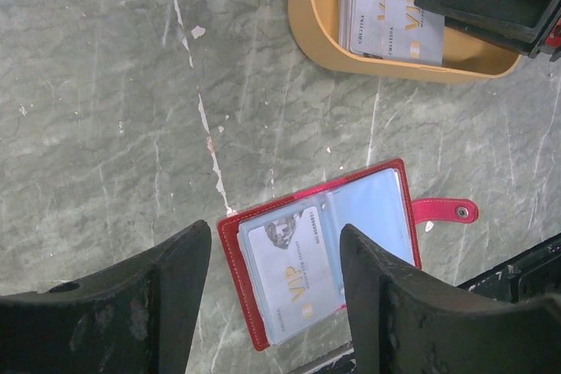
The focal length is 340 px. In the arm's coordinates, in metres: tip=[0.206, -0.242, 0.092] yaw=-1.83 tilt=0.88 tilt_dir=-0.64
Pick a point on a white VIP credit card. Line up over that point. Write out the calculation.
White VIP credit card: pixel (287, 245)
Where the gripper would land: (226, 204)
Offset right in the picture ≈ 0.041 m
Offset up in the picture ≈ -0.029 m
Picture right, in the arm's axes = (cos(yaw), sin(yaw)) = (cos(-1.83), sin(-1.83)) = (-0.256, -0.967)
Picture up, in the arm's axes = (-sin(yaw), cos(yaw)) = (0.967, -0.256)
Move = offset right * picture right + offset up * picture up = 0.041 * (-0.256, -0.967) + (-0.029) * (0.967, -0.256) = (-0.039, -0.032) m
Target = tip + move = (0.206, -0.242) + (-0.039, -0.032) = (0.167, -0.274) m
Length of the move = sqrt((-0.039)^2 + (-0.032)^2) = 0.050 m
Lined up to begin with (within 0.02 m)? 0.050 >= 0.02, so no
